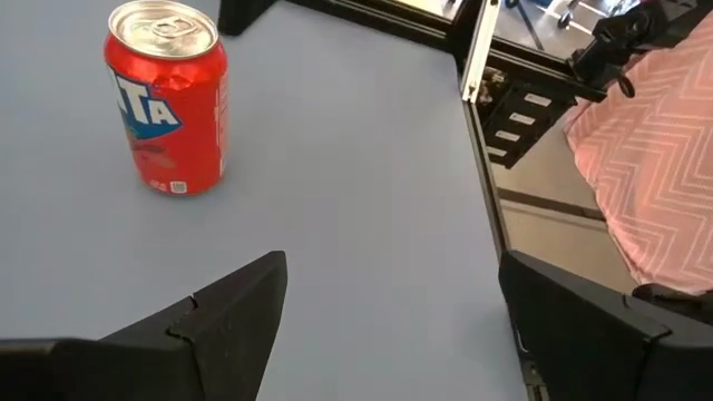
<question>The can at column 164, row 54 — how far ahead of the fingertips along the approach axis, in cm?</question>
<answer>I'd say 11.3cm.</answer>
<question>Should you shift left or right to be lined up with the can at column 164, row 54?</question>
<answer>Left, no doubt.</answer>
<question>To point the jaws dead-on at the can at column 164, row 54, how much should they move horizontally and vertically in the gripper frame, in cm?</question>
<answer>It's 11.6cm left and 6.6cm up.</answer>
